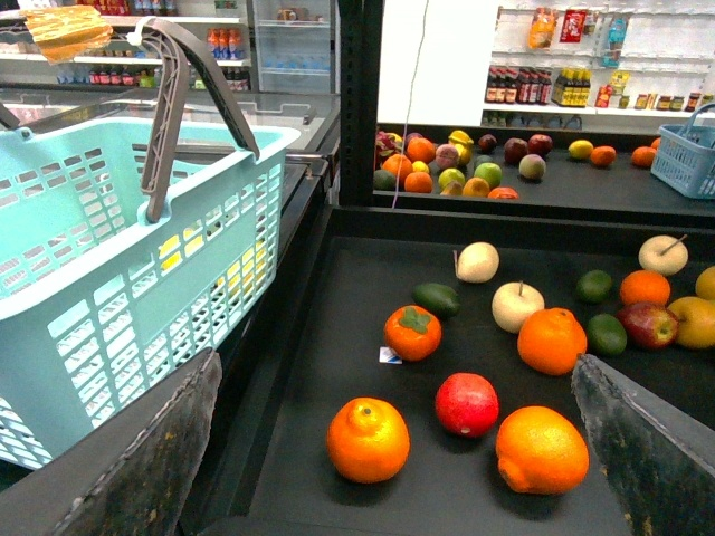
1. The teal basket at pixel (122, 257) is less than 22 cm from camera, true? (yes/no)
No.
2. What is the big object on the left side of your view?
A pale teal plastic shopping basket
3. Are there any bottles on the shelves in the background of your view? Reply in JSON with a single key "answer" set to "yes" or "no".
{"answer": "yes"}
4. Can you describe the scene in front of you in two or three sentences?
I'm looking at a shop-like setting with a dark display counter that has oranges, a persimmon and other fruit spread across it. A large pale teal plastic basket with a brown handle stands on the left, and more fruit is piled on a counter further back. Behind that are shelves stocked with bottles, jars and packets.
